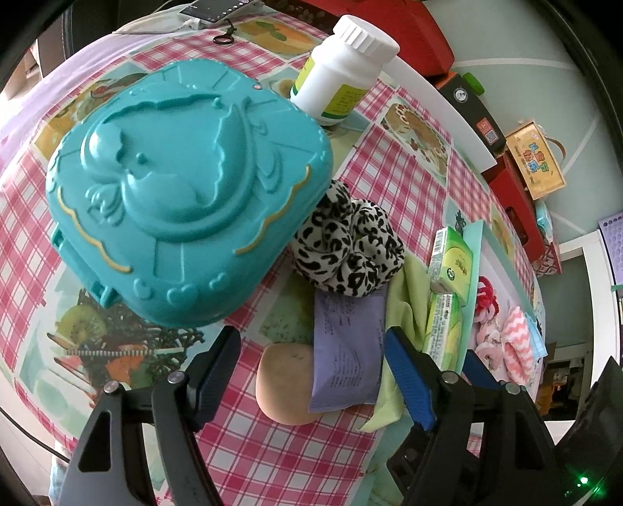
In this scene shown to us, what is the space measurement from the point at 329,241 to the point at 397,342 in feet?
0.18

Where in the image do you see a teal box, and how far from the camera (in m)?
(187, 187), 0.045 m

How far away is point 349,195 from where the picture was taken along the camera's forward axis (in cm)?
10.7

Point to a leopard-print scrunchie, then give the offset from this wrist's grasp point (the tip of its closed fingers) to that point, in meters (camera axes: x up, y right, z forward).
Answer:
(346, 249), offset (0.043, 0.017, -0.020)

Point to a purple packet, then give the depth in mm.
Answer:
[346,354], 121 mm

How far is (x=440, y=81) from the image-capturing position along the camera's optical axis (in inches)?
11.48

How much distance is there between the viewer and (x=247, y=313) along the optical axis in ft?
0.43

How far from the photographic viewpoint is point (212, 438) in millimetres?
100

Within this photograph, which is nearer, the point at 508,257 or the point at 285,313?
the point at 285,313

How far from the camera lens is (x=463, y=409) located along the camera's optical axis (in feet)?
0.18

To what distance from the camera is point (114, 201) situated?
0.128ft

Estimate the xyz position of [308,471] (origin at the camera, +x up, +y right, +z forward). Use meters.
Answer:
(-0.134, -0.001, 0.115)

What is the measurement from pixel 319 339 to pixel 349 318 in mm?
25

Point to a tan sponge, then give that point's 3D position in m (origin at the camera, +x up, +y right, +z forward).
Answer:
(284, 385), at (-0.062, -0.014, 0.115)

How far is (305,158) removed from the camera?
6.4 centimetres

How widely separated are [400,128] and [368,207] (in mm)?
184

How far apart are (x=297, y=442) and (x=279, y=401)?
0.130 feet

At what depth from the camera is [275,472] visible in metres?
0.11

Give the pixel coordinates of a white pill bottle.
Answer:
(342,73)

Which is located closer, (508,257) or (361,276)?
(361,276)

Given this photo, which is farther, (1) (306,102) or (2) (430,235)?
(2) (430,235)

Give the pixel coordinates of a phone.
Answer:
(218,7)

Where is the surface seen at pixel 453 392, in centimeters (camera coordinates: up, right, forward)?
(-4.3, 5.0, 6.4)
